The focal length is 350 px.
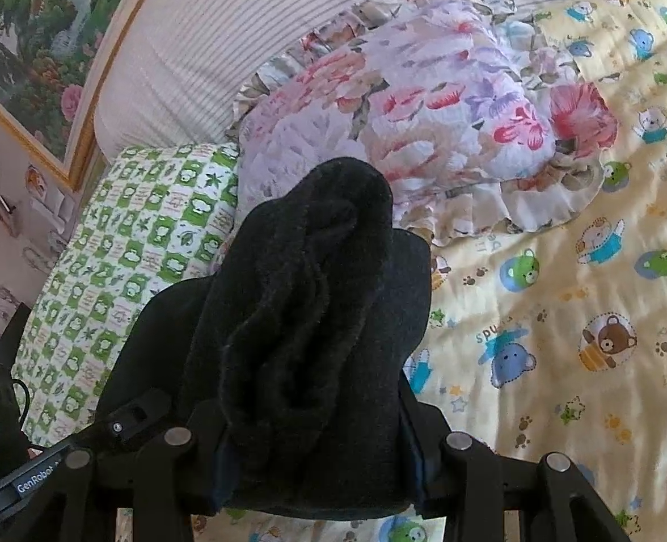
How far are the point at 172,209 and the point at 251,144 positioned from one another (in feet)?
0.491

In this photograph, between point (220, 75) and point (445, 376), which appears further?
point (220, 75)

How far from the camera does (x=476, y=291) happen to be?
0.653ft

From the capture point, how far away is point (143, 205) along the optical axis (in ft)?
1.550

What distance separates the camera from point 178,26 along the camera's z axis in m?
0.384

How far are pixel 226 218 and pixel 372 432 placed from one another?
45.0 centimetres

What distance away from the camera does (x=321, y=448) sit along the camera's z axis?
89 mm

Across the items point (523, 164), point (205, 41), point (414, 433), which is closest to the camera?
point (414, 433)

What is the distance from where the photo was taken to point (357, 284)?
10.6 cm

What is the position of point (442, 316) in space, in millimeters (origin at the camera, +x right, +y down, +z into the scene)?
(66, 27, 203)

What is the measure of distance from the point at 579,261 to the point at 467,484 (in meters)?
0.154

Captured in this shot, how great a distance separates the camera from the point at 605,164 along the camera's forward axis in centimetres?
16.6

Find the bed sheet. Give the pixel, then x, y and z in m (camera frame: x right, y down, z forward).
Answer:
(604, 334), at (0.129, 0.029, 0.127)

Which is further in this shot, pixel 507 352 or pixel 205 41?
pixel 205 41

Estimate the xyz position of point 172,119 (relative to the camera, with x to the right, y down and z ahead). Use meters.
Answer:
(-0.281, -0.270, 0.528)

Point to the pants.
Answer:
(309, 305)

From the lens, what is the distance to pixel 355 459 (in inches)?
3.36

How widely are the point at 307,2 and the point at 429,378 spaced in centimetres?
41.7

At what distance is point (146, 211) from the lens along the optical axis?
1.528 ft
